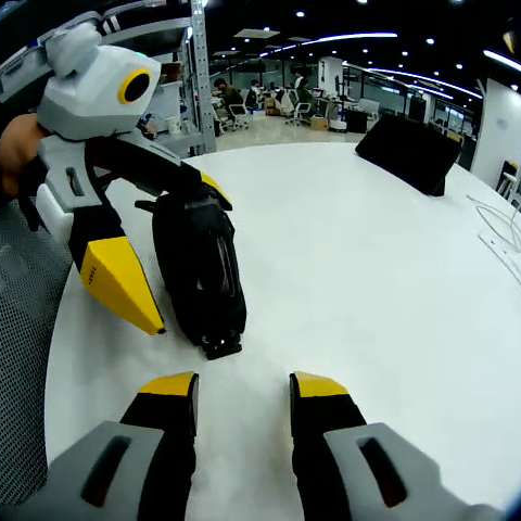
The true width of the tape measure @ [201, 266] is 4.5cm.
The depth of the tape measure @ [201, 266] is 12.1cm.
